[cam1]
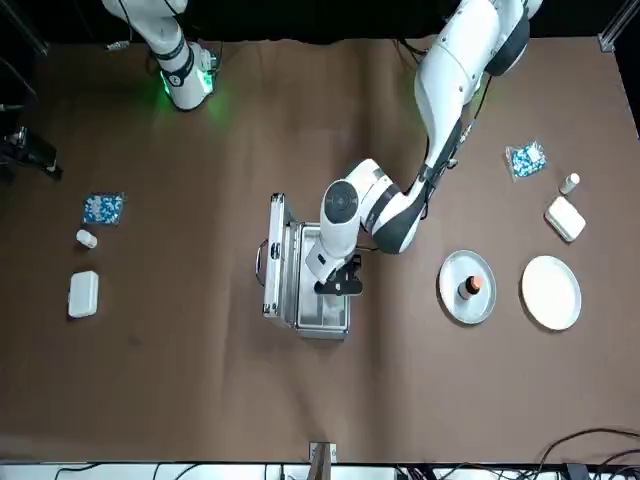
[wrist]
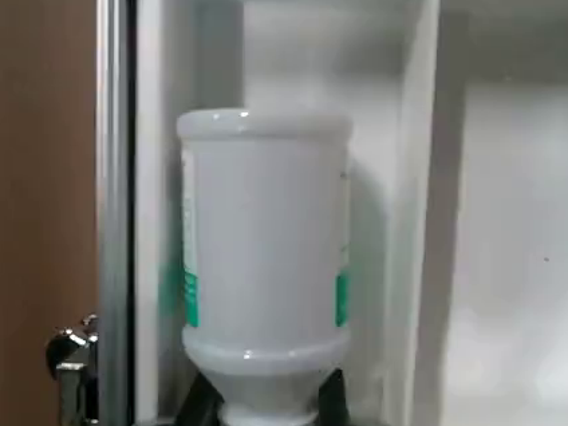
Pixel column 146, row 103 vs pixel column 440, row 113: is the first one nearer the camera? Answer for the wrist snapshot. yes
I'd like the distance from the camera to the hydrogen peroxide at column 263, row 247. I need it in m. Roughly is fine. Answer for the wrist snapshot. 0.12 m.
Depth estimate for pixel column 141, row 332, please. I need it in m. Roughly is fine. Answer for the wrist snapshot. I'd say 0.13 m.
